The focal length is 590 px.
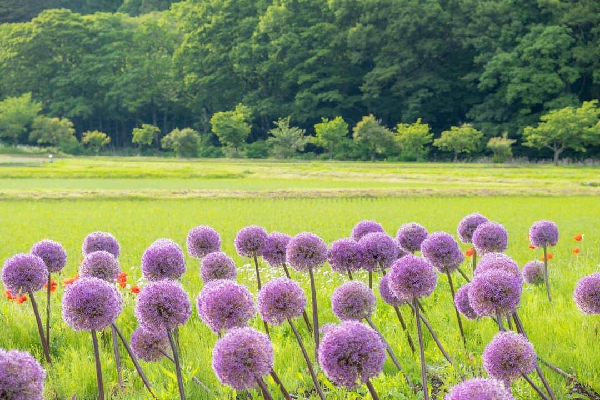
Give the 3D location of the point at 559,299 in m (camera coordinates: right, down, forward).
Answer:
(2.09, 0.80, 4.77)

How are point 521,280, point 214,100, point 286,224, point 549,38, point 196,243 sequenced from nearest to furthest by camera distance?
point 521,280, point 196,243, point 286,224, point 549,38, point 214,100

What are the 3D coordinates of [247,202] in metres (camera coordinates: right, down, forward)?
(-1.51, 0.07, 17.06)

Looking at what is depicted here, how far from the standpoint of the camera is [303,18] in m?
62.6

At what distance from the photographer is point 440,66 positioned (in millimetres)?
56750

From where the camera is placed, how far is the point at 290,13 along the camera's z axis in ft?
203

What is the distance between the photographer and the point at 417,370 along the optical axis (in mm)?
3371

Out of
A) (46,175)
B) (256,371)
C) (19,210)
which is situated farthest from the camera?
(46,175)

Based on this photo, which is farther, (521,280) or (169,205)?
(169,205)

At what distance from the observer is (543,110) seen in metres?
49.3

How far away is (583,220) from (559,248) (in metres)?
4.00

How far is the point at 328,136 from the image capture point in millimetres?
50312

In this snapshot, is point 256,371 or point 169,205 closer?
point 256,371

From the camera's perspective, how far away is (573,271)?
612 centimetres

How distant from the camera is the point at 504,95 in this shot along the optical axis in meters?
51.2

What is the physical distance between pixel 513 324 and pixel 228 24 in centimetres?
6709

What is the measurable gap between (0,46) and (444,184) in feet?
221

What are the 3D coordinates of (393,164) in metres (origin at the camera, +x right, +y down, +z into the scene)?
(6.60, -2.50, 42.00)

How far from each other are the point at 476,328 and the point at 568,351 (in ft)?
1.93

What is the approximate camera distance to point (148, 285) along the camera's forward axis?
2.33m

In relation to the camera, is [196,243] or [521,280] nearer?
[521,280]

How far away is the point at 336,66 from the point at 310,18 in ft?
20.8

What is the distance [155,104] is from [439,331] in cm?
6895
